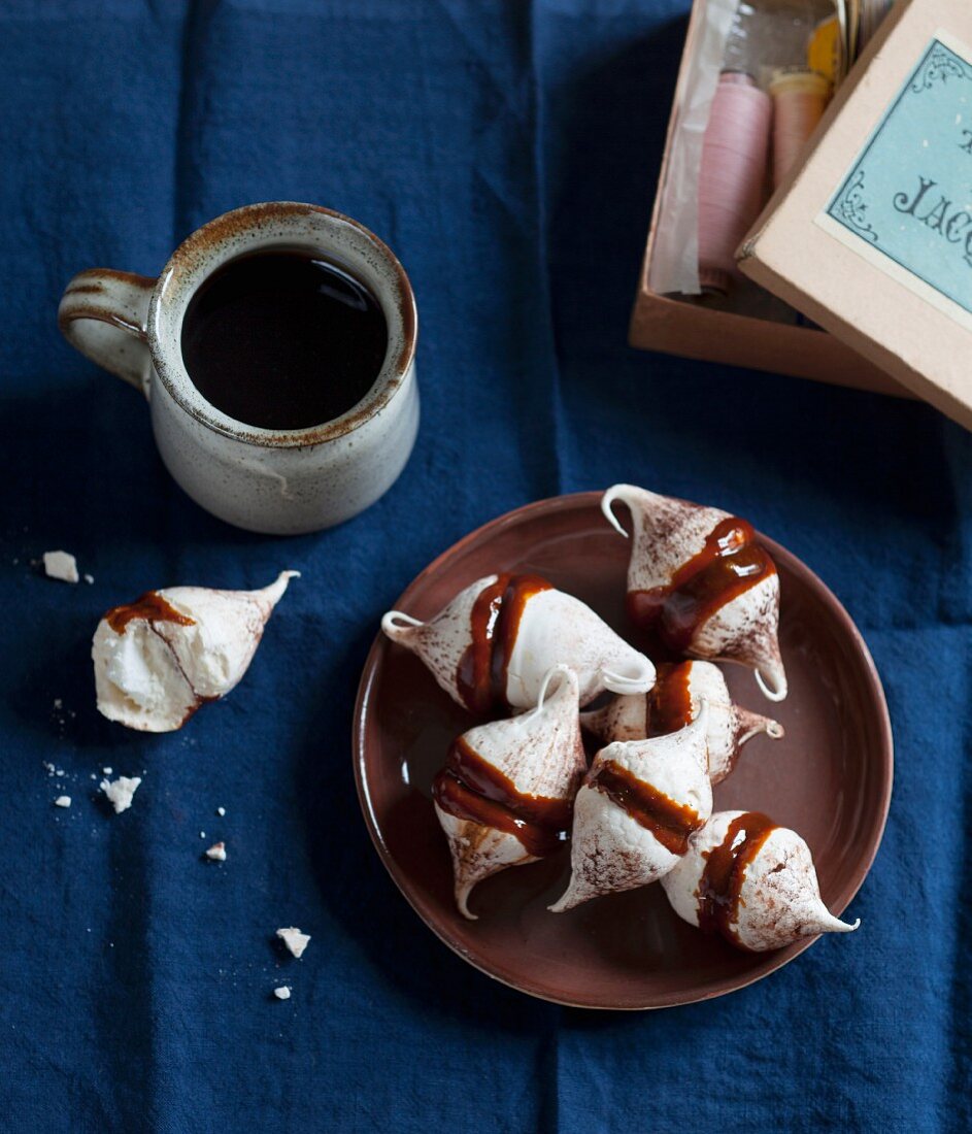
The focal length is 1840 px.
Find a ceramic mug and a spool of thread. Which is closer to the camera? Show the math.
Ceramic mug: pixel (222, 440), depth ≈ 57.0 cm
Spool of thread: pixel (731, 176), depth ≈ 65.0 cm
Depths: 57.0 < 65.0
Answer: ceramic mug
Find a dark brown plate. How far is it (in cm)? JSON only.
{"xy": [767, 778], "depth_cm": 61.7}
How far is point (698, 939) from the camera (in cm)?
59.7
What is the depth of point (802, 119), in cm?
65.4
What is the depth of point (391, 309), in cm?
58.1
